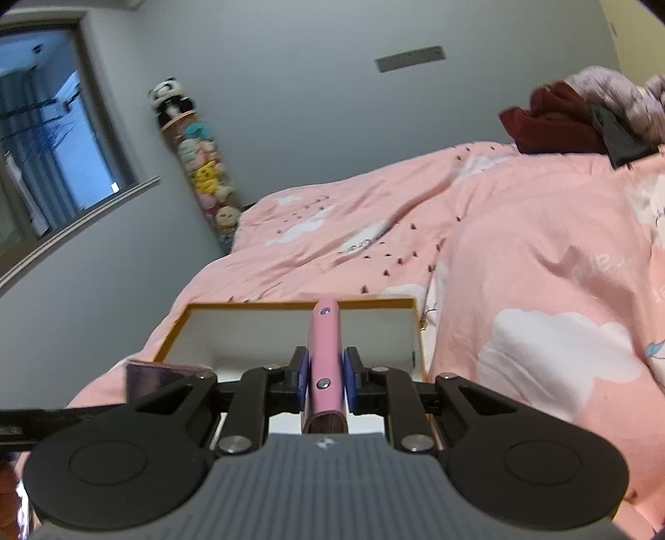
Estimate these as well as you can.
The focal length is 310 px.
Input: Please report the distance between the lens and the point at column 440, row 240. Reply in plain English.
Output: 53.7 cm from the camera.
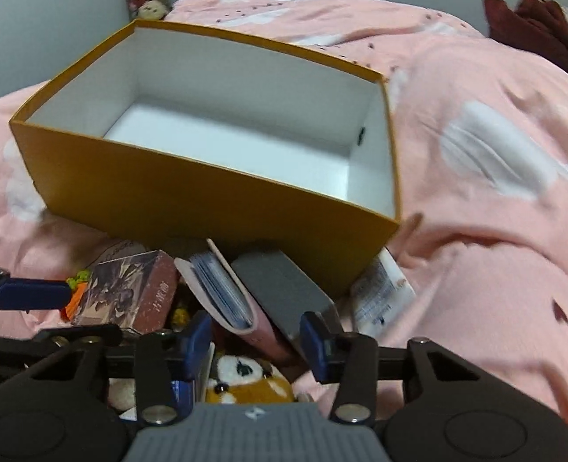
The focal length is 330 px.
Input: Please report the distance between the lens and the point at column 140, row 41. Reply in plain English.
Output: 31.9 cm from the camera.
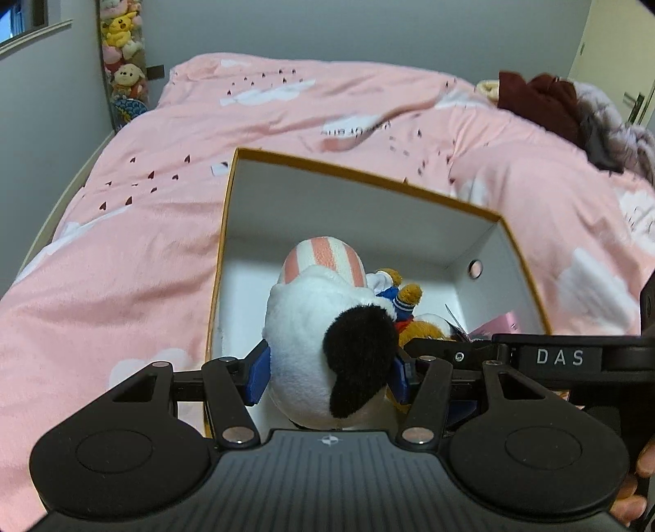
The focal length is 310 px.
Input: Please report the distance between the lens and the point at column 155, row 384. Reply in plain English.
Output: 7.7 cm from the camera.
